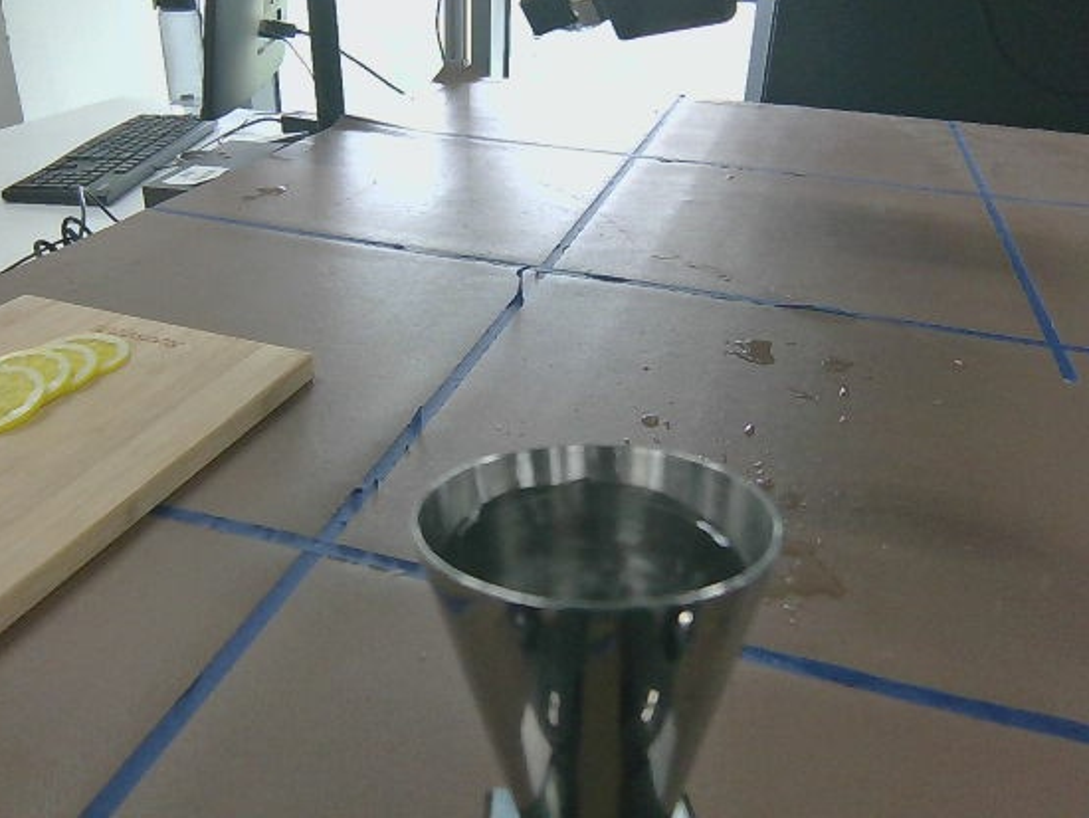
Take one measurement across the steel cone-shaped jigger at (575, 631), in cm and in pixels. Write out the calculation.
Physical size: about 3.8 cm
Endpoints: (450, 631), (743, 631)
Size in the image = 743 - 450 = 293 px
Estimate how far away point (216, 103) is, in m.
1.071
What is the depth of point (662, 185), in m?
1.023
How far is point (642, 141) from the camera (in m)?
1.196
